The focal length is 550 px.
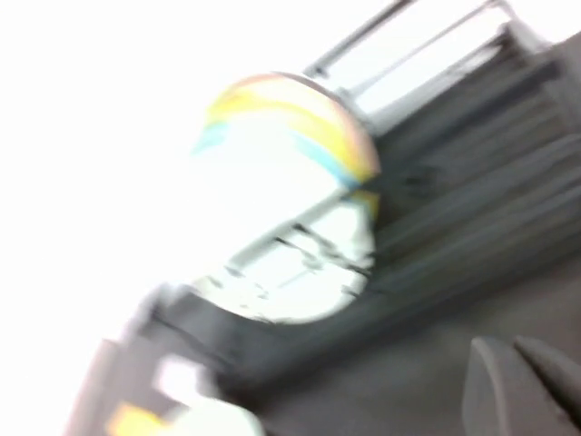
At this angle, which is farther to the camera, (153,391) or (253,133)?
(153,391)

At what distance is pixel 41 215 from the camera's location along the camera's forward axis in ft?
2.660

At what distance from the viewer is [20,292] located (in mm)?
923

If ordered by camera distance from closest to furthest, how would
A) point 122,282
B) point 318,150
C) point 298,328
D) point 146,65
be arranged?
1. point 318,150
2. point 298,328
3. point 146,65
4. point 122,282

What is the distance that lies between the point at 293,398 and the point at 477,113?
0.973ft

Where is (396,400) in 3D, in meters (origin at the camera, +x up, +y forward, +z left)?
(-0.130, 0.421, -0.082)

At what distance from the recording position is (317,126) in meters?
0.475

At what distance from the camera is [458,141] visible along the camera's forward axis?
1.868 feet

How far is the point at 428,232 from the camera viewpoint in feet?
1.658

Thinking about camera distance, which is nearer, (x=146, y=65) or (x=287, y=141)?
(x=287, y=141)

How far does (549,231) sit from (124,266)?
64.4cm

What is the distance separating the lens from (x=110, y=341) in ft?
3.047

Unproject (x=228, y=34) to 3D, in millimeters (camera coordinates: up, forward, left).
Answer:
(218, 616, 67)

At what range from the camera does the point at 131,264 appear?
0.866 meters

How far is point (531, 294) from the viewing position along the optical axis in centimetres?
39.9

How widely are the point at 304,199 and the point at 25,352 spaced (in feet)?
2.588

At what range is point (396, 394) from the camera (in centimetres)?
42.5

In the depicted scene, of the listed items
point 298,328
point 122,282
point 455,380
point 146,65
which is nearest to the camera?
point 455,380

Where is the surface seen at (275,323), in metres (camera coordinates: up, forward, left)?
(-0.097, 0.567, 0.013)

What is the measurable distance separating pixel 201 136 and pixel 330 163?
0.373 ft

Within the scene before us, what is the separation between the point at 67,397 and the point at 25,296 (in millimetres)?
188

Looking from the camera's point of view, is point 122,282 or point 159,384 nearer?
point 159,384

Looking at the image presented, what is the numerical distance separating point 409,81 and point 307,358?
352 millimetres
